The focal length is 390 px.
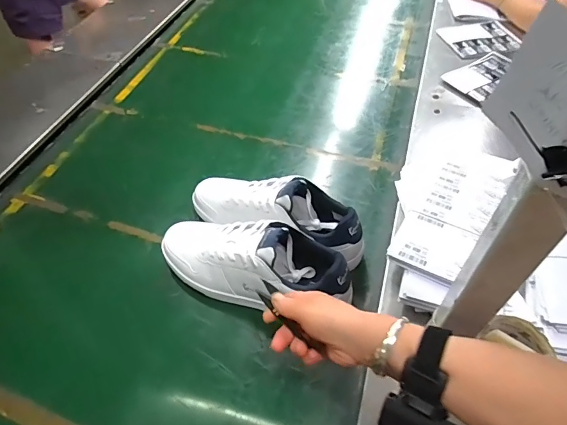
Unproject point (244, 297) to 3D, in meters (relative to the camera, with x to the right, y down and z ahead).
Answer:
(-0.057, 0.122, 0.566)

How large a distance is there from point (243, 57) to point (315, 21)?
25.0 centimetres

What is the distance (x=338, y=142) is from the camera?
817 mm

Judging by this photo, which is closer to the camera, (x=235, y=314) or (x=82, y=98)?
(x=235, y=314)

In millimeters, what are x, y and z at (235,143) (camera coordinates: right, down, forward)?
(-101, -145, 828)

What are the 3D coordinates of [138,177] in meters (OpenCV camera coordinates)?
(-0.289, -0.070, 0.783)

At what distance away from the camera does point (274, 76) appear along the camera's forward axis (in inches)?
38.70

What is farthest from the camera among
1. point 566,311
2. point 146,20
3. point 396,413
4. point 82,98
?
point 146,20

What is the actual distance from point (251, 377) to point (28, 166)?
0.641m

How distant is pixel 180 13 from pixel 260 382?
45.00 inches

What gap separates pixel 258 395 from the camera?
51.9 centimetres

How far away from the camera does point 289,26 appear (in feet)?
3.630

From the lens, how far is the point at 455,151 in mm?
684

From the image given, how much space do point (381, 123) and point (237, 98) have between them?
13.48 inches

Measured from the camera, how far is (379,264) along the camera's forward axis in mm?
607

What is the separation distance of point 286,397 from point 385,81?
2.399 feet

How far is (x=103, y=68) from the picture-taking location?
99.9cm

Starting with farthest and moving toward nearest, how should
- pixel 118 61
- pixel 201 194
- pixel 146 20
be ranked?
1. pixel 146 20
2. pixel 118 61
3. pixel 201 194

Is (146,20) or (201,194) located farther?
(146,20)

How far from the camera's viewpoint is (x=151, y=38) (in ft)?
3.676

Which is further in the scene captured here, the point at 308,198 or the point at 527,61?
the point at 308,198

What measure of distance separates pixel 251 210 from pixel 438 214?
0.286 m

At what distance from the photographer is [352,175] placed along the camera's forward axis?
764 mm
